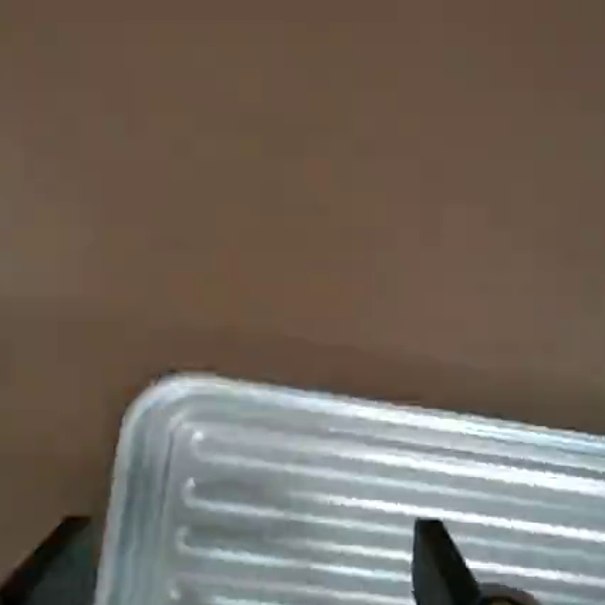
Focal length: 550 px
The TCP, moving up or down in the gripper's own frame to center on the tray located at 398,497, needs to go 2.2 cm down.
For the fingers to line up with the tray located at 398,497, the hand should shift 5.4 cm right.
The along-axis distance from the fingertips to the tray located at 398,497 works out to 7.6 cm.
